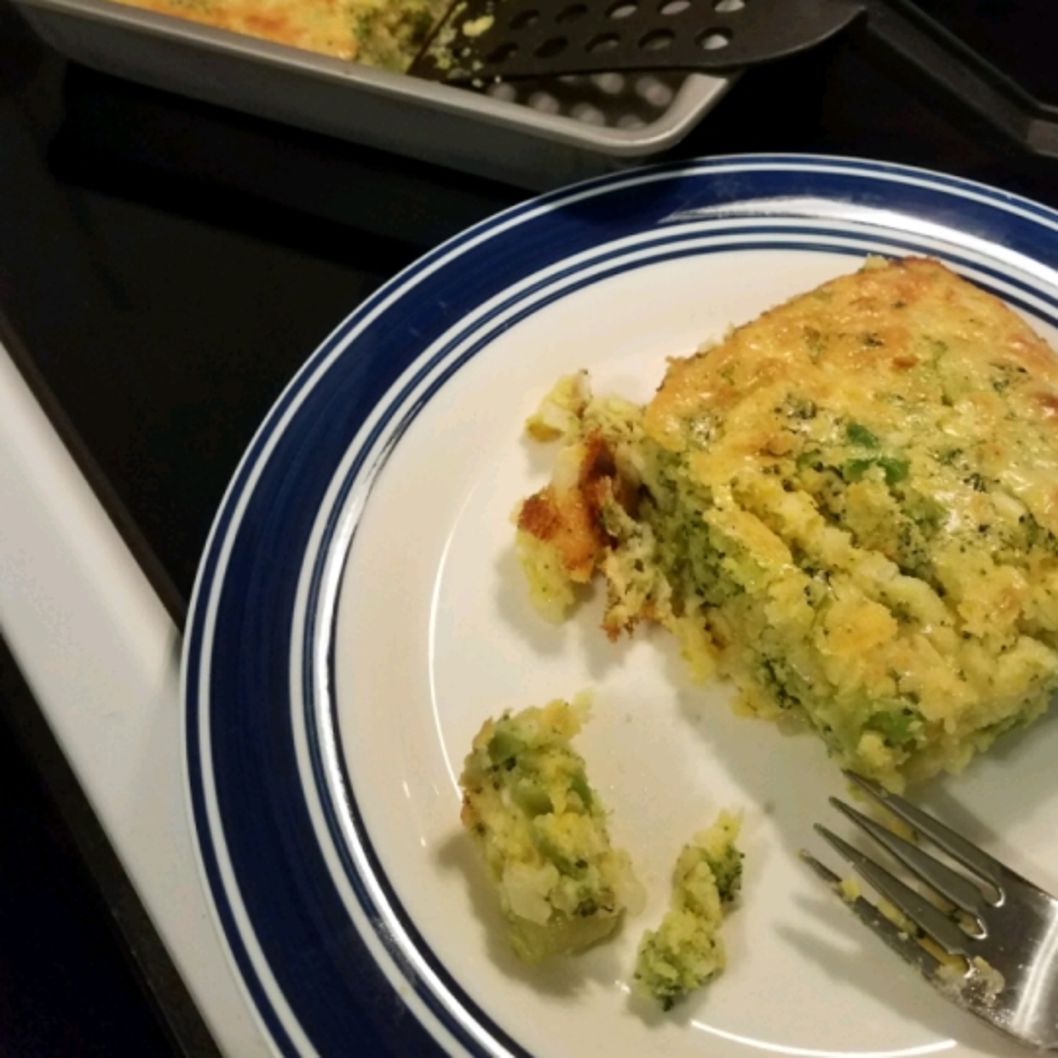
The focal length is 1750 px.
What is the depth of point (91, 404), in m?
0.453
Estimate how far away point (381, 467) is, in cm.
40.8
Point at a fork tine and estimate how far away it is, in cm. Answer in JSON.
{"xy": [943, 837], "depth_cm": 35.0}
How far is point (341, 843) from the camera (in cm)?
35.4
